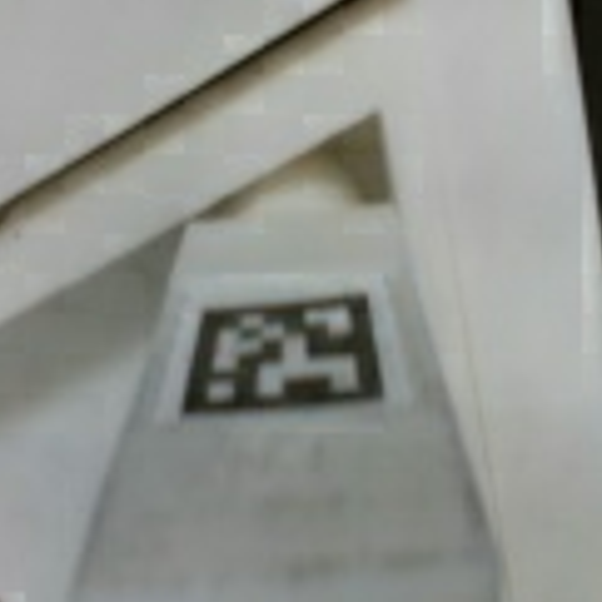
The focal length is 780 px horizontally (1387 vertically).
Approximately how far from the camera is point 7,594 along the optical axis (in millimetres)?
155

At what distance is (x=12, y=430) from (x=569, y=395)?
0.329 ft

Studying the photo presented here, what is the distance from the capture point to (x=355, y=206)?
0.396 feet

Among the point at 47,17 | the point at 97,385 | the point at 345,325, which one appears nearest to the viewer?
the point at 345,325

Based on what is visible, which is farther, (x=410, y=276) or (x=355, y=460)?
(x=410, y=276)

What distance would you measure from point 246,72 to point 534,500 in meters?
0.06

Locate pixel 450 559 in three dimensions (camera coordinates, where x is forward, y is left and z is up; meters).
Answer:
(0.057, -0.011, -0.010)

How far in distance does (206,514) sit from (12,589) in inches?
4.21

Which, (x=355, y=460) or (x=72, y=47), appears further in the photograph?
(x=72, y=47)

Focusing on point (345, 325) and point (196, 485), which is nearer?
point (196, 485)

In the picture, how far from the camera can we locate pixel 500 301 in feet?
0.38

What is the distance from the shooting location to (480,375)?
0.12 meters

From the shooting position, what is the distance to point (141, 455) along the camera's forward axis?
7.0 centimetres

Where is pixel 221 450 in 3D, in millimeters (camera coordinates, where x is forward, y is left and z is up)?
(70, 7, -8)

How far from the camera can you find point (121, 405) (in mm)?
149

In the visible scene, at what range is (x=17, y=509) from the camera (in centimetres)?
15.2

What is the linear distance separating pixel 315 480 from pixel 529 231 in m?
0.06

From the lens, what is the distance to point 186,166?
0.12m

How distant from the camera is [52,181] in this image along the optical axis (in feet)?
0.39

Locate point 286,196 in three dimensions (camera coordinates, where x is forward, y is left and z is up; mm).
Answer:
(120, 2, 9)

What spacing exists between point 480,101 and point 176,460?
0.200 ft

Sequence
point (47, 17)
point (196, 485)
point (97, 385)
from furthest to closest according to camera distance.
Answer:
point (97, 385)
point (47, 17)
point (196, 485)
